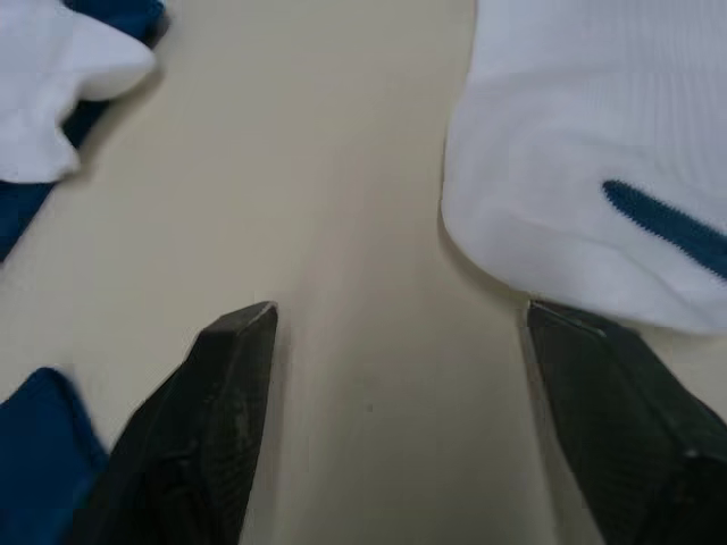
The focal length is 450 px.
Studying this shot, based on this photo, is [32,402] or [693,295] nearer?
[693,295]

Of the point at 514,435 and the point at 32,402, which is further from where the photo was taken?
the point at 32,402

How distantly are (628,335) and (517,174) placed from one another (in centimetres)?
6.2

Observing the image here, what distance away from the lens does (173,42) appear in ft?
0.66

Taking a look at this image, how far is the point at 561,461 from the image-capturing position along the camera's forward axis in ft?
0.29

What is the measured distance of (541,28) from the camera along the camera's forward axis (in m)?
0.15

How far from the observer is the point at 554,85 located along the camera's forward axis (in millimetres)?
134

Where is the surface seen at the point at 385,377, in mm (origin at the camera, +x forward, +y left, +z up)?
(103, -5, -24)

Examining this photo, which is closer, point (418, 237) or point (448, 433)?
point (448, 433)

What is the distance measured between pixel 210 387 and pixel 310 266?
0.06 meters

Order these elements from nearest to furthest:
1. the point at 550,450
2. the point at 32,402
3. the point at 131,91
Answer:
the point at 550,450, the point at 32,402, the point at 131,91

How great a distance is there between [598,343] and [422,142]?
87mm

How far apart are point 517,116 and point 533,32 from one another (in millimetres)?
43

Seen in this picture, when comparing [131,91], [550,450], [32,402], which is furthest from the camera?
[131,91]

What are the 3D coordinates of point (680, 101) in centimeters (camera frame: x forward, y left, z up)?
(12.2, -8.7, 4.7)

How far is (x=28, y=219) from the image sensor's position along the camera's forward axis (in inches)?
6.36

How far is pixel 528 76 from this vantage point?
0.457ft

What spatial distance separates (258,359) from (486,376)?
4.9 centimetres

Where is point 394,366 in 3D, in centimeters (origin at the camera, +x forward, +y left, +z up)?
(10.4, -0.7, -2.1)

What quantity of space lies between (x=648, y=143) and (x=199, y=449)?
125 millimetres

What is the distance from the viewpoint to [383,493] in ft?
0.30

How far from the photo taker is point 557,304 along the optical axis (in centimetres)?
9.0

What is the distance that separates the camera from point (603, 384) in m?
0.07
